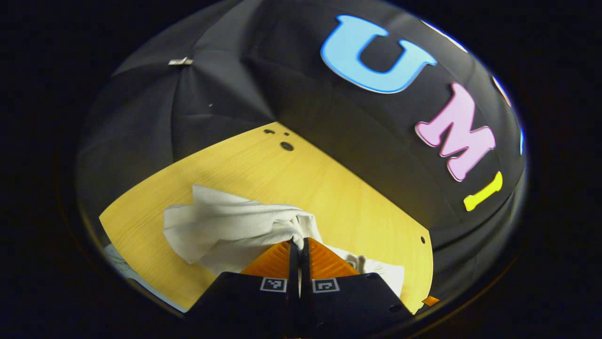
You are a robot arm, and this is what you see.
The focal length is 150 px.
The spot at pixel (372, 157) — depth?
Answer:
roughly 520 millimeters
Which has the larger depth value, the spot at pixel (375, 132) or the spot at pixel (336, 160)?
Answer:
the spot at pixel (336, 160)
please estimate depth for the spot at pixel (195, 181)
Answer:
roughly 264 millimeters
How far is the spot at pixel (343, 177) away from the spot at pixel (182, 168)?
Answer:
roughly 532 millimeters
What's the depth of the spot at pixel (343, 177) in this frame?
Answer:
roughly 571 millimeters
Need depth of the spot at pixel (357, 190) from the camera.
Answer:
roughly 554 millimeters
please estimate depth for the spot at pixel (182, 168)
Answer:
roughly 264 millimeters
